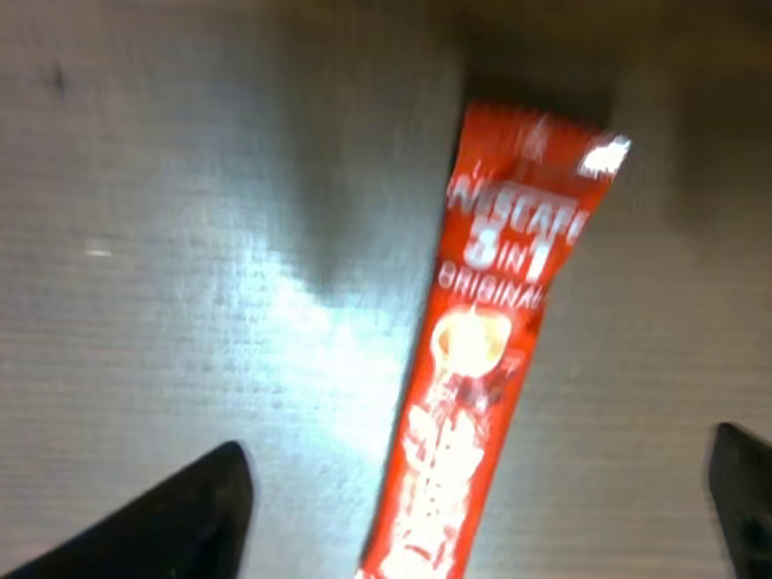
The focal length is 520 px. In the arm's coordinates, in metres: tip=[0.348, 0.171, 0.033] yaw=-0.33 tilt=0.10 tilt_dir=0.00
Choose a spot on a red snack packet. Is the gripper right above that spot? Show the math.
Red snack packet: pixel (537, 163)
Spot straight below the gripper: (453, 375)
Offset right in the picture: about 0.018 m
Offset up in the picture: about 0.050 m
Picture right, in the arm's axes = (cos(yaw), sin(yaw)) = (cos(-0.33), sin(-0.33)) = (0.946, -0.324)
Picture up, in the arm's axes = (-sin(yaw), cos(yaw)) = (0.324, 0.946)
Move = offset right * picture right + offset up * picture up = 0.018 * (0.946, -0.324) + 0.050 * (0.324, 0.946) = (0.033, 0.041) m
Target = tip + move = (0.348, 0.171) + (0.033, 0.041) = (0.381, 0.212) m
Distance to move = sqrt(0.033^2 + 0.041^2) = 0.053 m
Lined up (within 0.02 m)? 0.053 >= 0.02, so no
